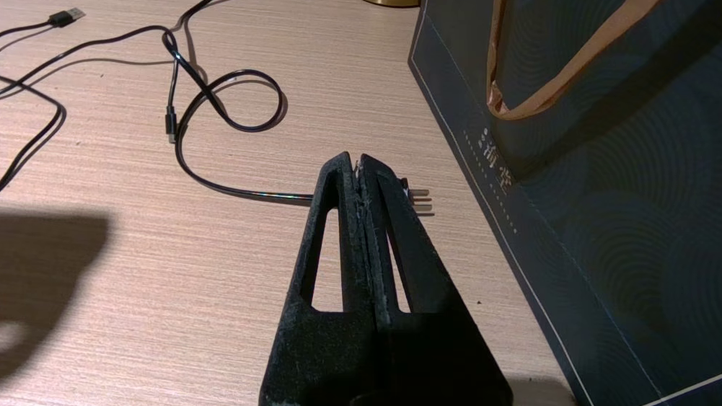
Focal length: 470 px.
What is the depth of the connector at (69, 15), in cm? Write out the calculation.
True size: about 3.5 cm
Edges: (49, 23), (83, 11)
Apparent size = sqrt((83 - 49)^2 + (23 - 11)^2) = 36 px
Distance = focal length * true size / apparent size = 470 * 3.5 / 36 = 45.7 cm
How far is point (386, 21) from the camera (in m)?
0.499
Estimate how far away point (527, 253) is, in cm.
30.3
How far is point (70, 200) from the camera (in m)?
0.341
